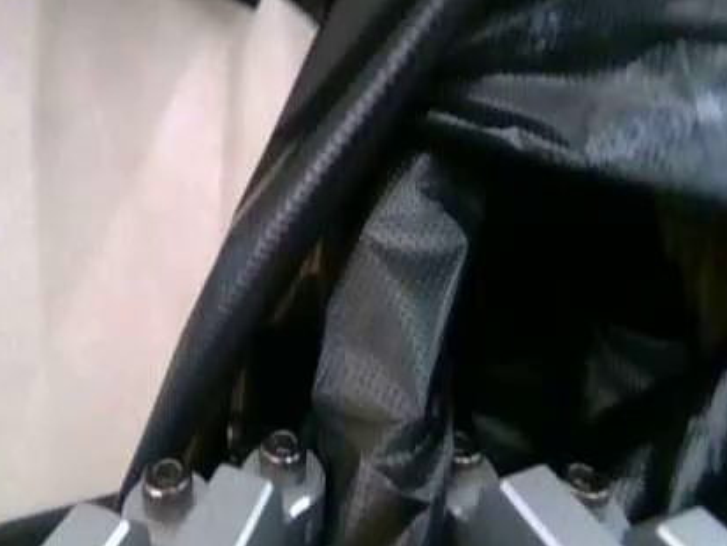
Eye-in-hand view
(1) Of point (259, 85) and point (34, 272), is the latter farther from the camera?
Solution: no
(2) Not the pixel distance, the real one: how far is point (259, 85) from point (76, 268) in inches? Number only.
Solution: 6.6
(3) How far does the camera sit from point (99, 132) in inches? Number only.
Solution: 14.3
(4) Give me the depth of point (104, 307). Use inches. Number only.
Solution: 16.1
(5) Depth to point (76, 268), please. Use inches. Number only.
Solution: 15.1
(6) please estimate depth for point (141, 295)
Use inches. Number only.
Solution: 16.7
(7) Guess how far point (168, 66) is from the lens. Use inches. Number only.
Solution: 14.9
